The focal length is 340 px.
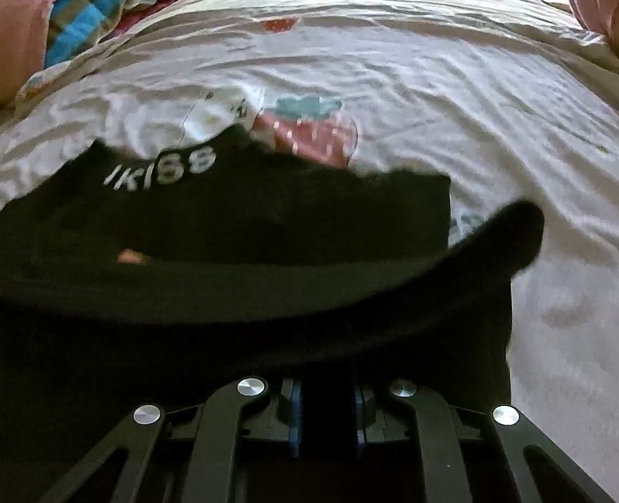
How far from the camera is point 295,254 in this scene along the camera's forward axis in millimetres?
162

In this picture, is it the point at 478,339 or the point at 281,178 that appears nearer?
the point at 478,339

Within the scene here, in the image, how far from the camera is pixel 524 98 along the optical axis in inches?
9.20

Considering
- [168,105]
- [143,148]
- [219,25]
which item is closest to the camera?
[143,148]

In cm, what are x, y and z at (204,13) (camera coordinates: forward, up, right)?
(43.9, 39.3, -18.1)

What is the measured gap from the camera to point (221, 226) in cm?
18.2

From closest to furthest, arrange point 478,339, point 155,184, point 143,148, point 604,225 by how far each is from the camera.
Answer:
point 478,339, point 604,225, point 155,184, point 143,148

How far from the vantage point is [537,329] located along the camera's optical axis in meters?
0.130

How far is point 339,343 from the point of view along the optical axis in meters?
0.104

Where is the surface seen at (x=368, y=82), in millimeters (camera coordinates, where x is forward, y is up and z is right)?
(265, 148, 51)

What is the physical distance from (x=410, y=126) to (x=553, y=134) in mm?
121

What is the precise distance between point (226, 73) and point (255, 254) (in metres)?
0.244

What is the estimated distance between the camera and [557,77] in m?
0.258

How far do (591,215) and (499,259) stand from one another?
131 millimetres

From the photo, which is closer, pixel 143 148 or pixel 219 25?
pixel 143 148

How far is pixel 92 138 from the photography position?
28.3cm

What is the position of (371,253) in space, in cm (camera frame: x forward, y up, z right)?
(15.2, -0.1, 2.8)

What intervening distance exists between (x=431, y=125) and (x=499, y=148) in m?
0.053

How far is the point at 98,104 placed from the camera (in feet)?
1.075

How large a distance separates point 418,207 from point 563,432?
5.11 inches

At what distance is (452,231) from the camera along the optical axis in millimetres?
171

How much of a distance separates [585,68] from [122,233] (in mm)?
499

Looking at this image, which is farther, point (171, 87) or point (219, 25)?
point (219, 25)
